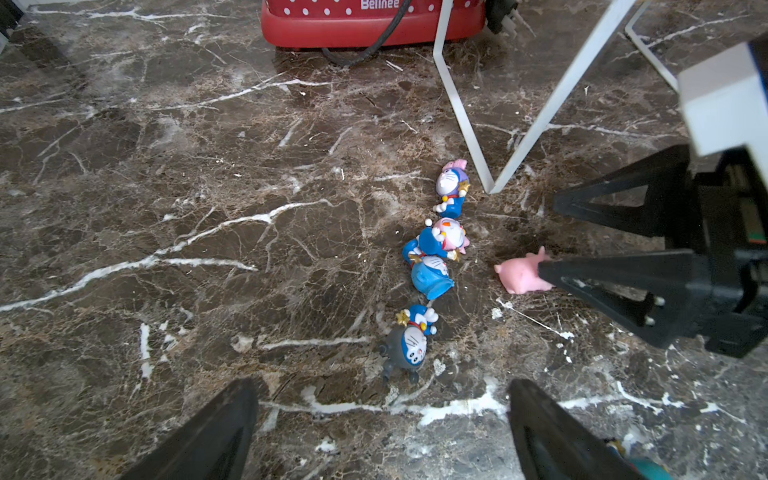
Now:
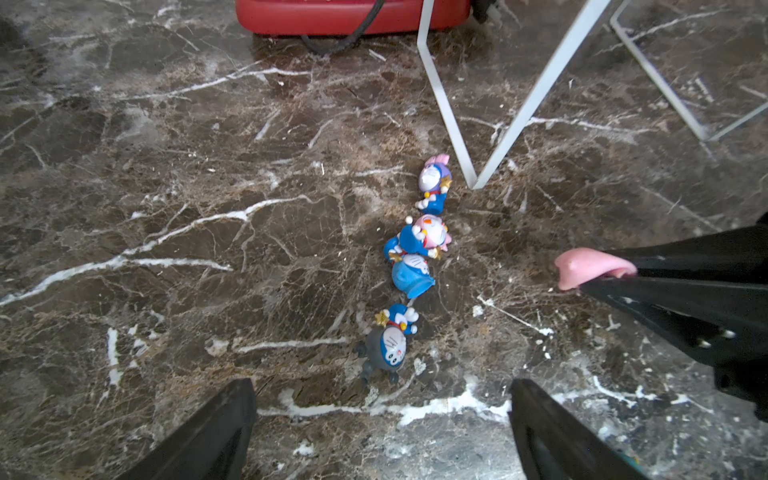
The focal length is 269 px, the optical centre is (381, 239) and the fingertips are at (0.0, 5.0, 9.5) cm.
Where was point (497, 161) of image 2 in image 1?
[514, 166]
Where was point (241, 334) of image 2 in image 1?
[265, 332]
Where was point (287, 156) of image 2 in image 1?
[309, 162]
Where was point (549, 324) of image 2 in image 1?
[570, 328]
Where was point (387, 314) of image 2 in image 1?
[407, 313]
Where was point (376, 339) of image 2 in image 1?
[397, 337]
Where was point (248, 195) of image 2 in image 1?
[271, 199]
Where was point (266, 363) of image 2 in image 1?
[289, 360]
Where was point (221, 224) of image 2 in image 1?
[246, 226]
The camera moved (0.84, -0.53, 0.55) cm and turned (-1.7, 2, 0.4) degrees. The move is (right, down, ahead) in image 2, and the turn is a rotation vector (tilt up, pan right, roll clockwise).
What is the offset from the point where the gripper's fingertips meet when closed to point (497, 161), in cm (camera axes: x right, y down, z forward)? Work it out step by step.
Same point in image 1: (514, 166)
Lens distortion: small
With the camera's turn undone = (514, 166) rotated by (1.7, -2, -0.4) degrees = (503, 158)
Shift in x = 503 − 497 = 6 px, too small to triangulate
Depth ≈ 22.4 cm
Right of the camera ≈ 9.7 cm
Down from the camera ≈ -6.1 cm
From the fingertips = (right, down, depth) − fingertips = (9.7, -6.1, 22.4) − (0.0, 5.0, 9.5) = (9.7, -11.1, 12.9) cm
Would the fingertips close on that exact spot? no
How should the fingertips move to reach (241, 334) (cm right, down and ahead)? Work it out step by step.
Same point in image 1: (265, 332)
Lens distortion: small
With the camera's turn undone = (265, 332) rotated by (1.7, -2, -0.4) degrees = (256, 325)
Shift in x = 256 − 241 = 15 px
Pixels from centre = 256 − 381 = -125 px
Depth = (focal length × move right − pixels from centre × move ahead) ÷ shift = (269 × 0.84 − (-125) × 0.55) ÷ 15 = (225.96 − (-68.75)) ÷ 15 = 294.71 ÷ 15 = 19.6 cm
Right of the camera ≈ -10.2 cm
Down from the camera ≈ 6.5 cm
From the fingertips = (right, down, depth) − fingertips = (-10.2, 6.5, 19.6) − (0.0, 5.0, 9.5) = (-10.2, 1.5, 10.1) cm
Would the fingertips close on that exact spot? no
